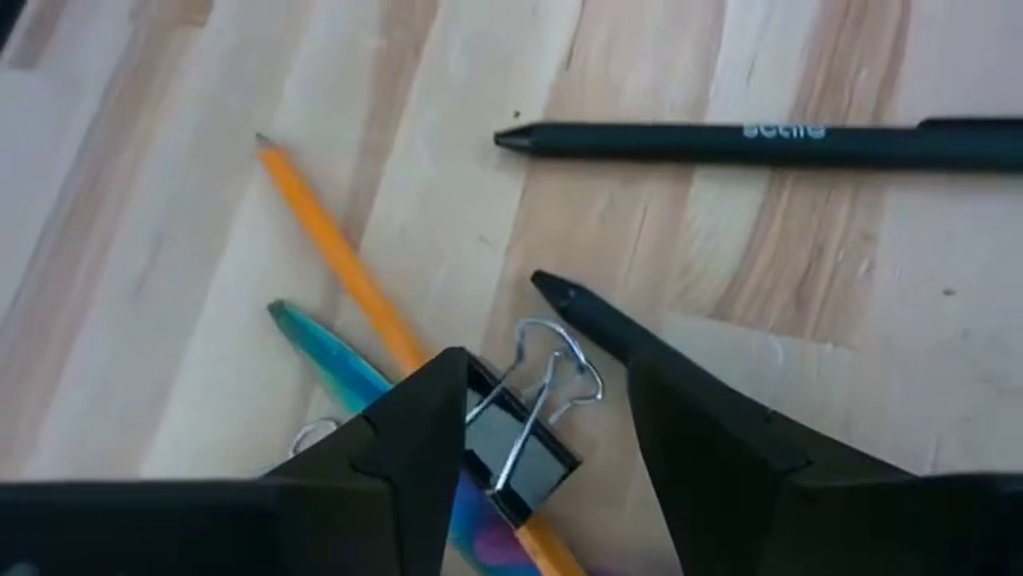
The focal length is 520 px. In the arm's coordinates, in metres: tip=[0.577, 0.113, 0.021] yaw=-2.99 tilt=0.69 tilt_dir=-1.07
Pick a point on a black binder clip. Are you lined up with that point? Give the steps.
Black binder clip: pixel (520, 453)
Spot straight below the gripper: (574, 388)
Offset right in the image ~ -0.012 m
Offset up in the image ~ -0.015 m
Image right, in the arm's axes = (cos(yaw), sin(yaw)) = (cos(-2.99), sin(-2.99)) = (-0.989, -0.151)
Image up, in the arm's axes = (-sin(yaw), cos(yaw)) = (0.151, -0.989)
Move = offset right * image right + offset up * image up = -0.012 * (-0.989, -0.151) + (-0.015) * (0.151, -0.989) = (0.010, 0.017) m
Goal = tip + move = (0.577, 0.113) + (0.010, 0.017) = (0.587, 0.130) m
Distance to move = sqrt(0.010**2 + 0.017**2) = 0.01972 m
Lined up (within 0.02 m)? 0.01972 < 0.02, so yes
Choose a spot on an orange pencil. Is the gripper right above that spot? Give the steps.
Orange pencil: pixel (339, 271)
Spot straight below the gripper: (574, 388)
Offset right in the image ~ -0.065 m
Offset up in the image ~ 0.033 m
Image right, in the arm's axes = (cos(yaw), sin(yaw)) = (cos(-2.99), sin(-2.99)) = (-0.989, -0.151)
Image up, in the arm's axes = (-sin(yaw), cos(yaw)) = (0.151, -0.989)
Move = offset right * image right + offset up * image up = -0.065 * (-0.989, -0.151) + 0.033 * (0.151, -0.989) = (0.069, -0.023) m
Goal = tip + move = (0.577, 0.113) + (0.069, -0.023) = (0.646, 0.090) m
Distance to move = sqrt(0.069**2 + (-0.023)**2) = 0.073 m
Lined up (within 0.02 m)? 0.073 >= 0.02, so no
